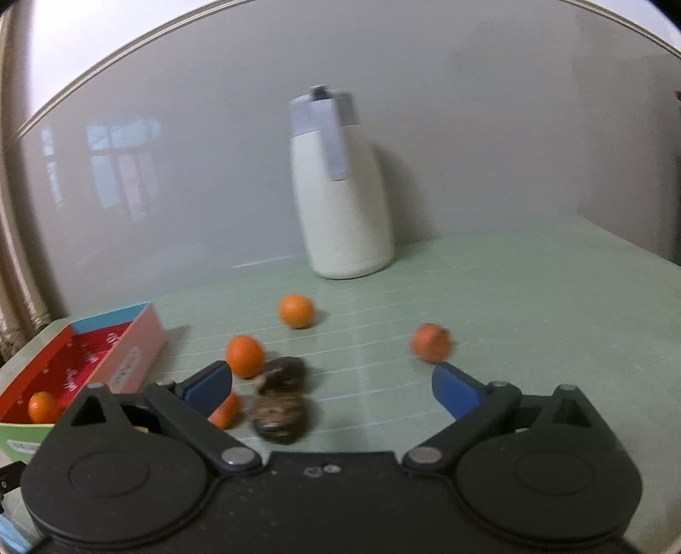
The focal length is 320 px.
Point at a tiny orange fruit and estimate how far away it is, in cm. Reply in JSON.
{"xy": [296, 308], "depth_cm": 32.7}
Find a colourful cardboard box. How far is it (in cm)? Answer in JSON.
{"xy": [69, 366], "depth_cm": 32.4}
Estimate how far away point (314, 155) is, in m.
0.379
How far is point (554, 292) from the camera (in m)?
0.288
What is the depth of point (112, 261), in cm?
57.1
